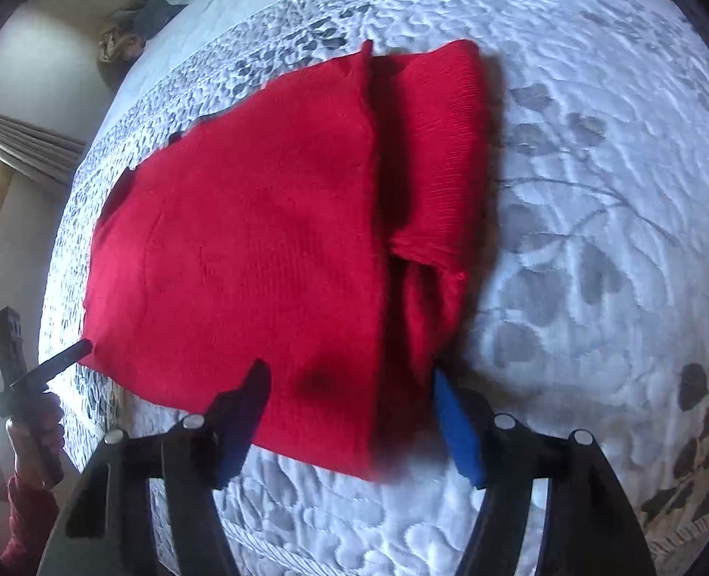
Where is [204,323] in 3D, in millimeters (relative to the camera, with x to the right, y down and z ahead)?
(-89, 21, 157)

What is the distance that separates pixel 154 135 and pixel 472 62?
0.438 meters

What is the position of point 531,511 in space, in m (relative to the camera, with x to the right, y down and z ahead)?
(0.075, 0.092, 0.077)

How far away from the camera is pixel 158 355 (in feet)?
0.563

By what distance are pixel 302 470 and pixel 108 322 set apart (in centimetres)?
24.3

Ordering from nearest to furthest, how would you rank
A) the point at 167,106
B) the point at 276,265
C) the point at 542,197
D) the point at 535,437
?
the point at 535,437, the point at 542,197, the point at 276,265, the point at 167,106

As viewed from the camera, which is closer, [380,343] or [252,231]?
[380,343]

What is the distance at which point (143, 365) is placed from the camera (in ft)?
0.584

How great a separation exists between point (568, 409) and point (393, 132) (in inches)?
5.83

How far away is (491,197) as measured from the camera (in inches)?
4.63

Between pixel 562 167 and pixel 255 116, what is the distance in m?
0.201

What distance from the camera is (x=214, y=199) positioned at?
0.568 ft

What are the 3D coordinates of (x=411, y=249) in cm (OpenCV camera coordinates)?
(2.2, -1.5, 11.2)

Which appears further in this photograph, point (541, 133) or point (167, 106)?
point (167, 106)

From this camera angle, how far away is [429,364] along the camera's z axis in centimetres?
10.9

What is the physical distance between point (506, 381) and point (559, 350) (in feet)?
0.081

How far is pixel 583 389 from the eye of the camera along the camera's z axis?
82mm

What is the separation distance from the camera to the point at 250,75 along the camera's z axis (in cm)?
25.4

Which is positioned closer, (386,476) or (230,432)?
(230,432)

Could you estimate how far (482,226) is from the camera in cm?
11.7

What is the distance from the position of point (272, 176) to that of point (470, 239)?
0.111 meters

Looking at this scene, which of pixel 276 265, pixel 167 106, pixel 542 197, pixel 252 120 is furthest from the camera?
pixel 167 106

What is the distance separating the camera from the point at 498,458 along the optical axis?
0.199 ft
